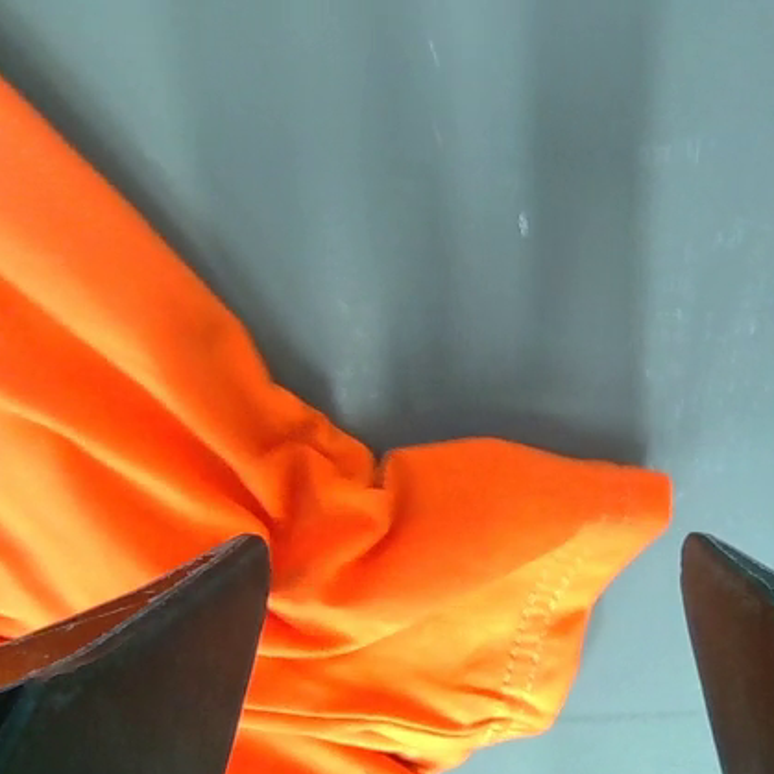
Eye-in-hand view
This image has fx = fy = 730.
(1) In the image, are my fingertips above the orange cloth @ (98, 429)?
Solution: No.
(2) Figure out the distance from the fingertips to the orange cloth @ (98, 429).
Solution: 80 millimeters.
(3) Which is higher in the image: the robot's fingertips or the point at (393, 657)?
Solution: The robot's fingertips.
